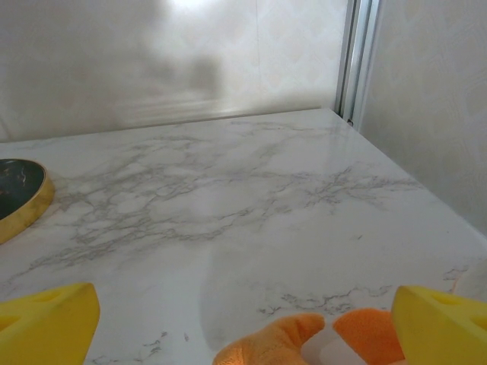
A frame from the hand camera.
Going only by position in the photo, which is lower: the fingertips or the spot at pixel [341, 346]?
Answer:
The spot at pixel [341, 346] is lower in the photo.
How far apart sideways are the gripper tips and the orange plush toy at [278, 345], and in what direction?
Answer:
That's 18 mm right.
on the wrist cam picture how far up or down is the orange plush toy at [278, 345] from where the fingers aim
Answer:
Roughly 74 mm down.
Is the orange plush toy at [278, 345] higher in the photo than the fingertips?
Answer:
No.
